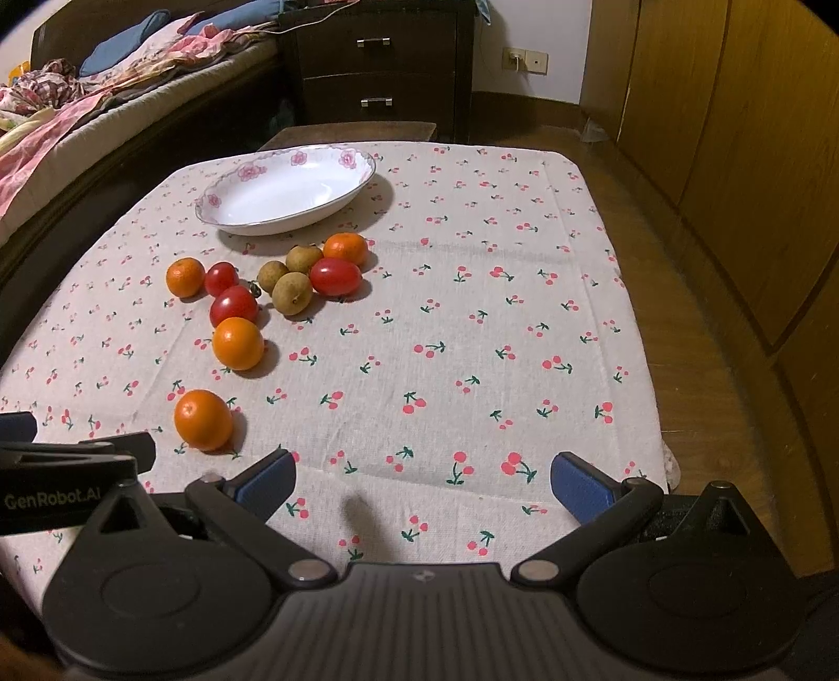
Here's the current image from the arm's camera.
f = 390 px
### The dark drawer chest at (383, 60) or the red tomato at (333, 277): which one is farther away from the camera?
The dark drawer chest.

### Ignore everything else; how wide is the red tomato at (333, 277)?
3.7 centimeters.

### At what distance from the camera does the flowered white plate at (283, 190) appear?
38.1 centimeters.

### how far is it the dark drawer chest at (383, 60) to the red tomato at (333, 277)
100.9 centimeters.

